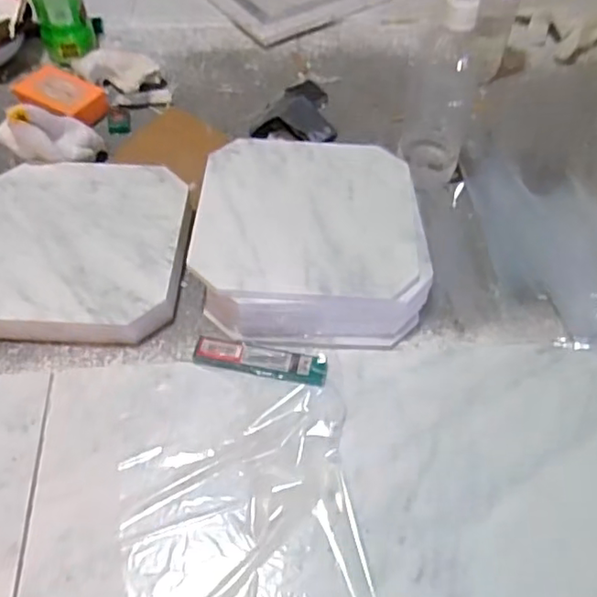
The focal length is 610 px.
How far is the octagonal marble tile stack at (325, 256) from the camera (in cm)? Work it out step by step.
Opposite edges: (187, 255), (430, 256)
Physical size ≈ 23.4 cm
Size in pixels = √((430 − 187)² + (256 − 255)²) = 243 px
Distance = focal length × physical size / size in pixels = 610 × 23.4 / 243 = 58.7 cm
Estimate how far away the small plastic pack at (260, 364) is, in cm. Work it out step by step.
Opposite edges: (193, 350), (326, 371)
Physical size ≈ 11.5 cm
Size in pixels = √((326 − 193)² + (371 − 350)²) = 135 px
Distance = focal length × physical size / size in pixels = 610 × 11.5 / 135 = 52.0 cm
